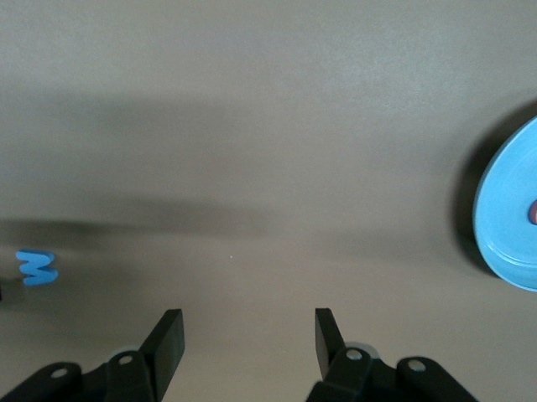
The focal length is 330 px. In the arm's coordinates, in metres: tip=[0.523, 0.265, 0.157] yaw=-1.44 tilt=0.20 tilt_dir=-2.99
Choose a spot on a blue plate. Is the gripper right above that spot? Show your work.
Blue plate: pixel (506, 230)
Where the gripper would land: (256, 211)
Gap right in the picture: about 0.250 m
Gap up in the picture: about -0.024 m
Picture right, in the arm's axes = (cos(yaw), sin(yaw)) = (cos(-1.44), sin(-1.44)) = (0.130, -0.991)
Picture up, in the arm's axes = (-sin(yaw), cos(yaw)) = (0.991, 0.130)
Move = gap right * picture right + gap up * picture up = 0.250 * (0.130, -0.991) + (-0.024) * (0.991, 0.130) = (0.009, -0.251) m
New position = tip + move = (0.523, 0.265) + (0.009, -0.251) = (0.532, 0.014) m
Distance to move = sqrt(0.009^2 + (-0.251)^2) = 0.251 m
Lined up (within 0.02 m)? 0.251 >= 0.02, so no
